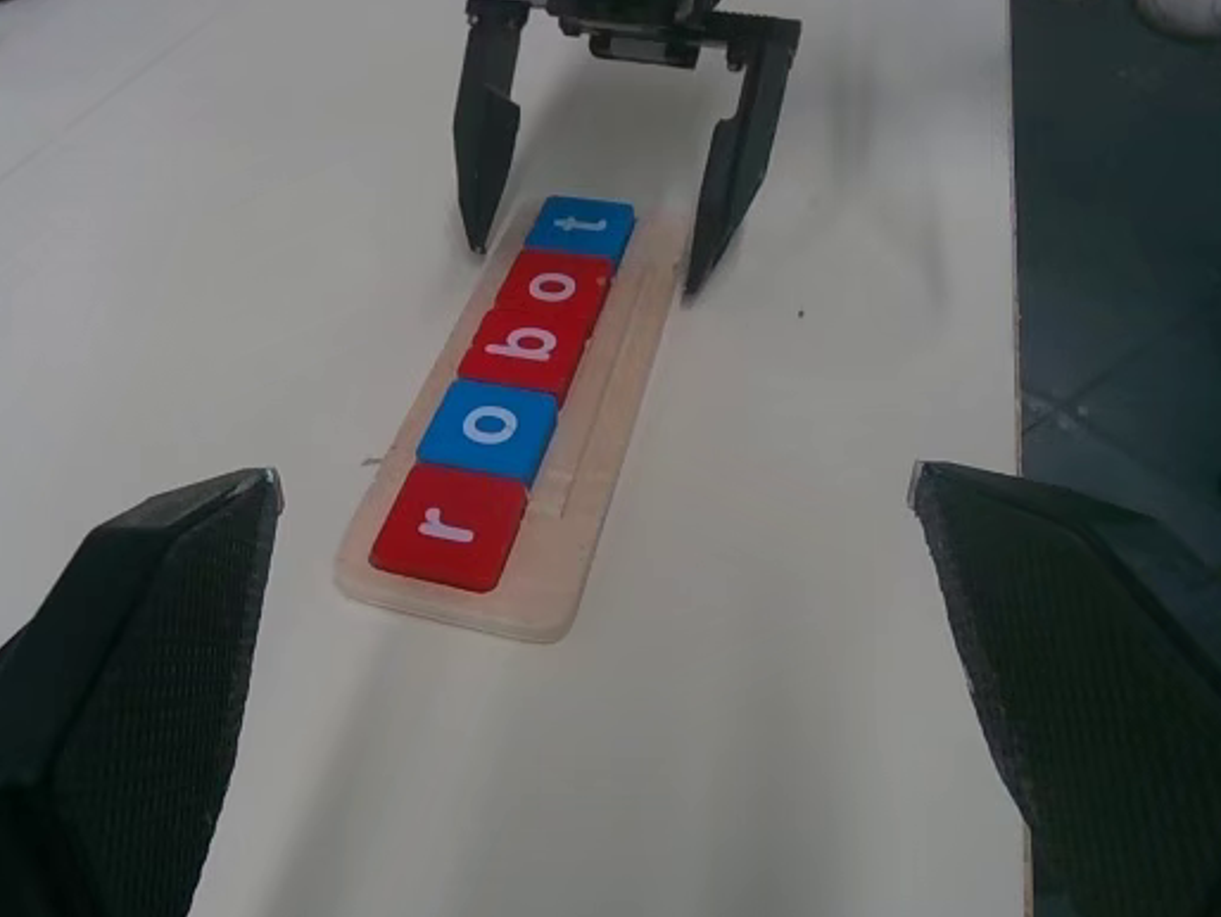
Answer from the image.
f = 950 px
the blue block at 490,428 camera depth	250 mm.
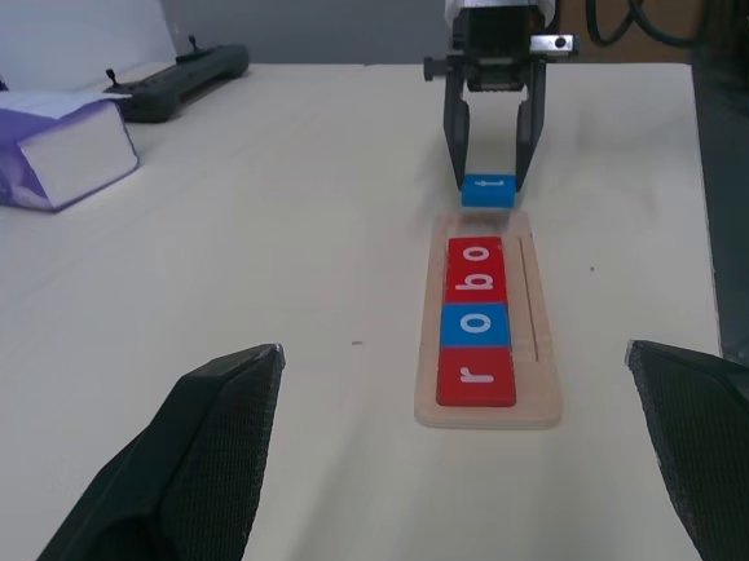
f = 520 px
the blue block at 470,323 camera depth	245 mm.
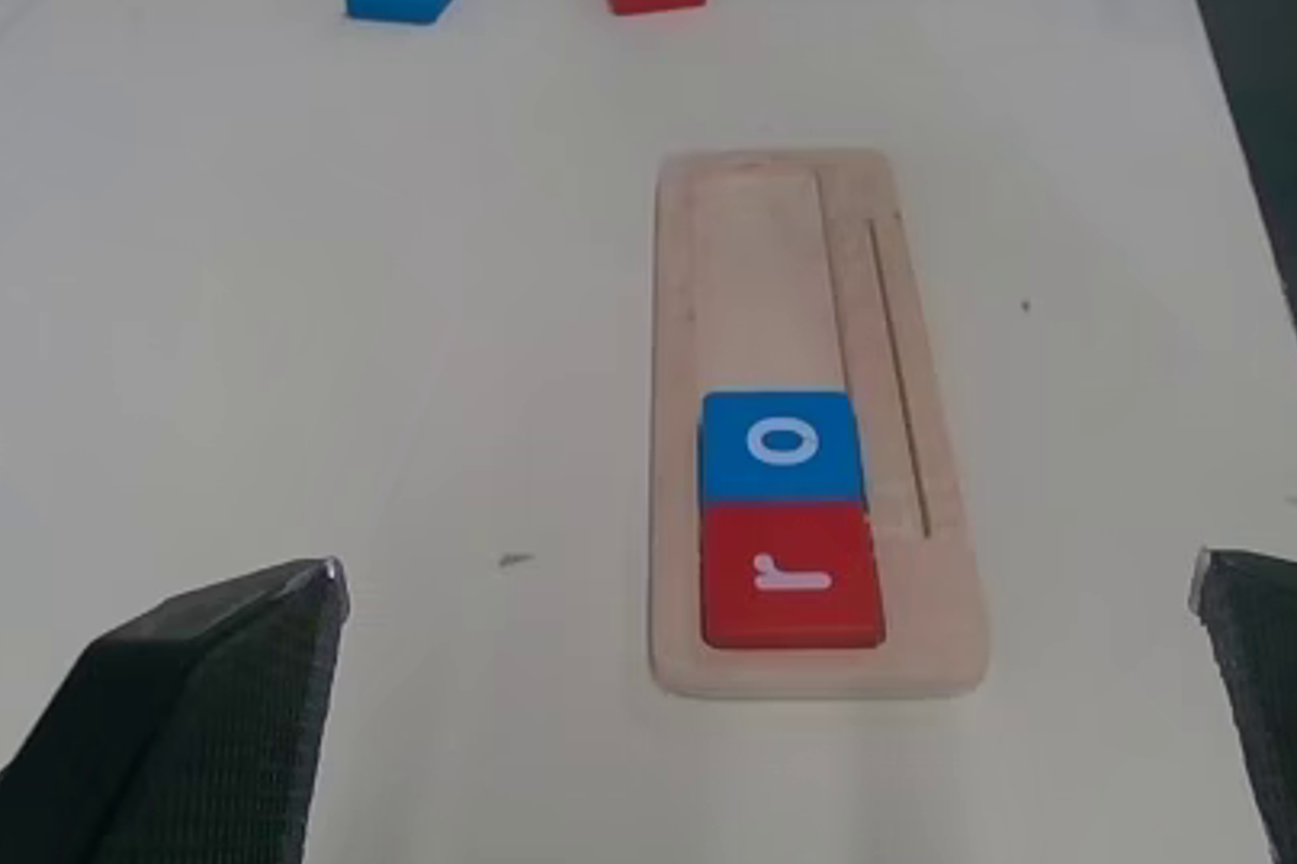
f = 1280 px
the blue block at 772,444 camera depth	253 mm.
